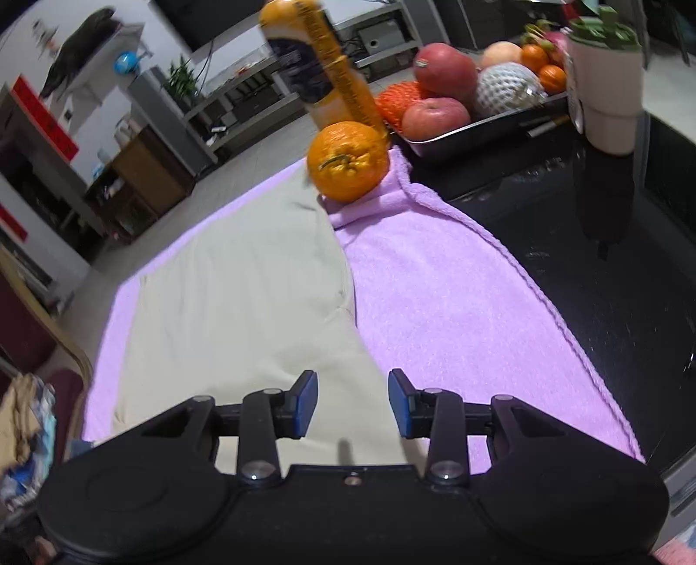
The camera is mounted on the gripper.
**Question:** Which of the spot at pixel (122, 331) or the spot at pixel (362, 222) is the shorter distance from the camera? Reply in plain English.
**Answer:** Out of the spot at pixel (122, 331) and the spot at pixel (362, 222), closest to the camera is the spot at pixel (362, 222).

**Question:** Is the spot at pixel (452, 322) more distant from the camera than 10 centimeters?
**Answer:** yes

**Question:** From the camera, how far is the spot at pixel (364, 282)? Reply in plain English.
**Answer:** Relative to the camera, the spot at pixel (364, 282) sits at a depth of 30.1 centimeters.

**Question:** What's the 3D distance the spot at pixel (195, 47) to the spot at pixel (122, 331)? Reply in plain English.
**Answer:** The Euclidean distance from the spot at pixel (195, 47) to the spot at pixel (122, 331) measures 221.0 centimeters.

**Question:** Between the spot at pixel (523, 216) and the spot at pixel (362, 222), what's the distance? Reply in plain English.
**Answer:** The actual distance between the spot at pixel (523, 216) and the spot at pixel (362, 222) is close to 17.3 centimeters.

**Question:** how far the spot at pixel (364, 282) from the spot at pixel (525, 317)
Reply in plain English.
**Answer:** The straight-line distance between the spot at pixel (364, 282) and the spot at pixel (525, 317) is 14.8 centimeters.

